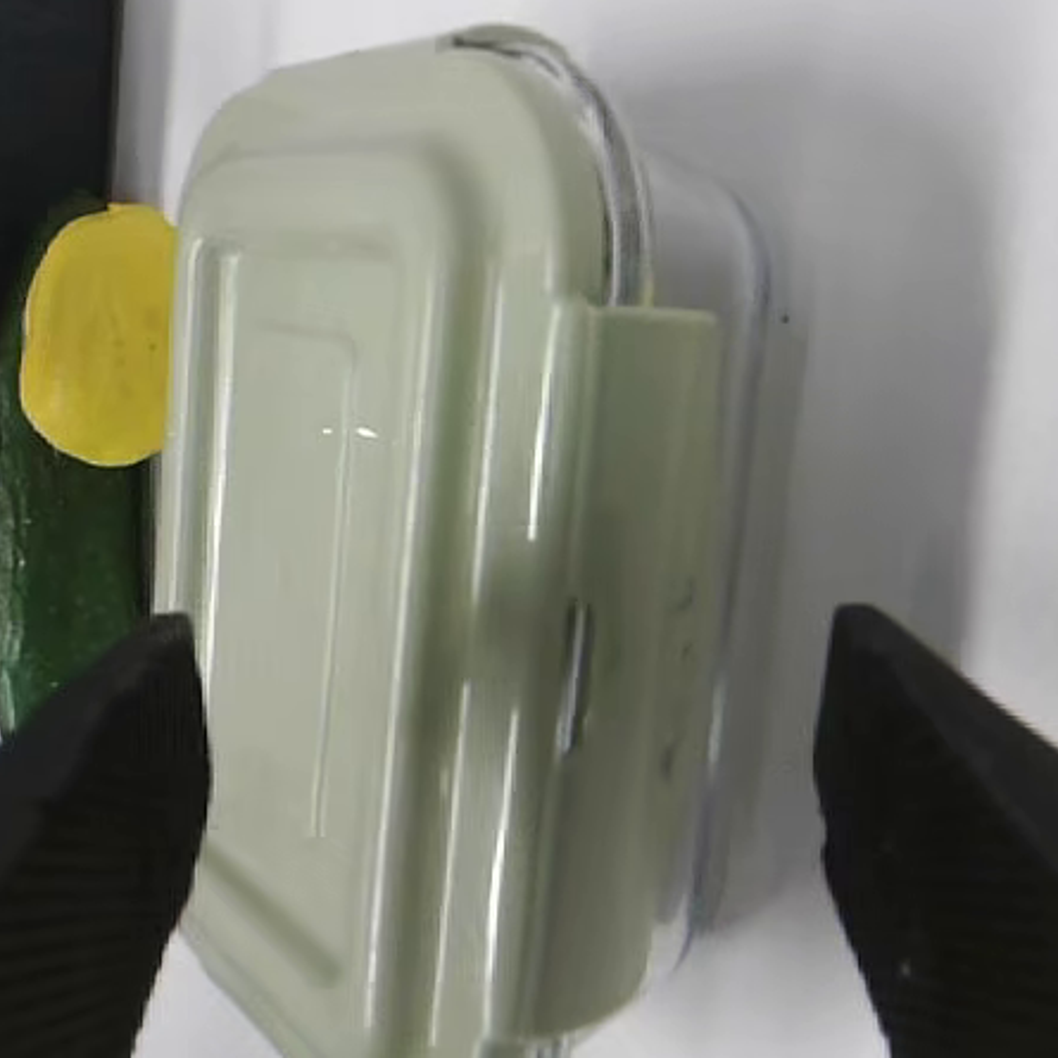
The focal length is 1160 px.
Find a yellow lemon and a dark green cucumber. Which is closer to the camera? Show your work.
Yellow lemon: pixel (101, 286), depth ≈ 30.2 cm
Dark green cucumber: pixel (60, 521), depth ≈ 34.6 cm
Compare the depths: 30.2 < 34.6
Answer: yellow lemon
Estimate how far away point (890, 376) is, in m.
0.16
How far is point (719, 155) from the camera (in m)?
0.19
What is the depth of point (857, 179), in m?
0.17
